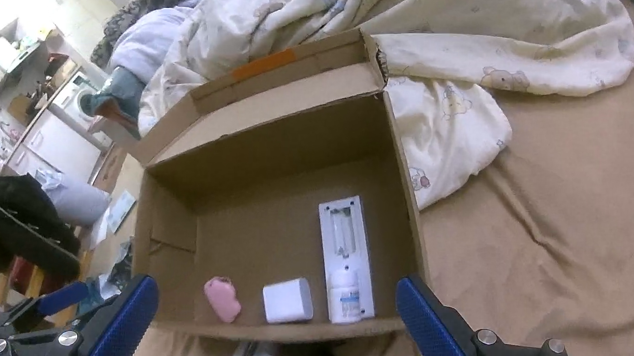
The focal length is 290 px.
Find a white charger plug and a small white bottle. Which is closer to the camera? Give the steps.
White charger plug: at (287, 300), depth ≈ 27.5 cm
Small white bottle: at (345, 294), depth ≈ 23.3 cm
Compare the depths: 23.3 < 27.5
Closer: small white bottle
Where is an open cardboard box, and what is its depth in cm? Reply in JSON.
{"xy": [403, 171], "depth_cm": 19.3}
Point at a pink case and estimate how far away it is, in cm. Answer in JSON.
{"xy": [222, 299], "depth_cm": 31.2}
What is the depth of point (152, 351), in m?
0.34
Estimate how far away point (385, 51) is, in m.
0.33
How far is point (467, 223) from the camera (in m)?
0.24
